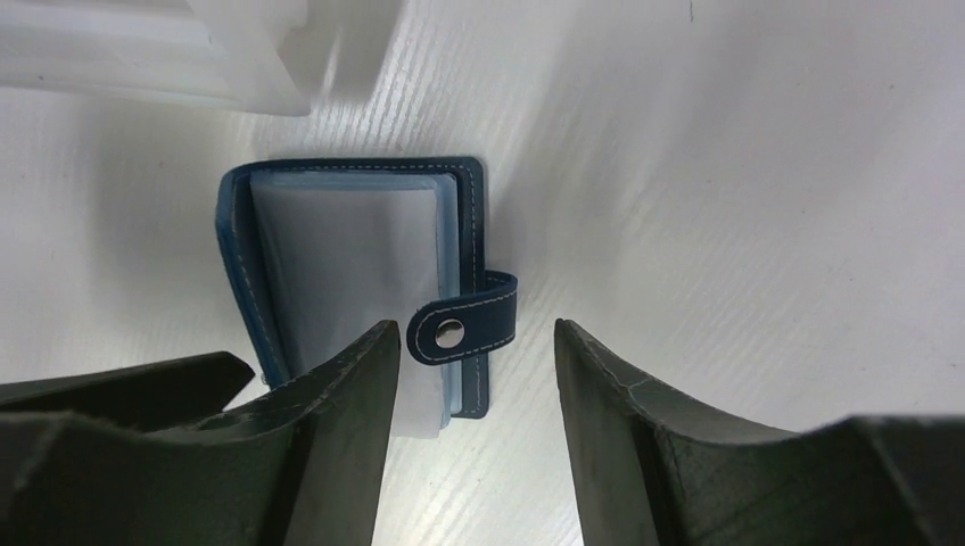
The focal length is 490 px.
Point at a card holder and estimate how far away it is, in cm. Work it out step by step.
Pixel: (353, 238)
Edges: (235, 299), (515, 295)
Size in the image = sqrt((515 - 235)**2 + (299 - 295)**2) = 280 px
True size ~ 9.0 cm
Depth = focal length * true size / size in the image = 490 * 9.0 / 280 = 15.8 cm
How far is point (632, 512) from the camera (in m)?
0.08
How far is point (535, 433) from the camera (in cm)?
20.3
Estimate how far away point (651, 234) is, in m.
0.17
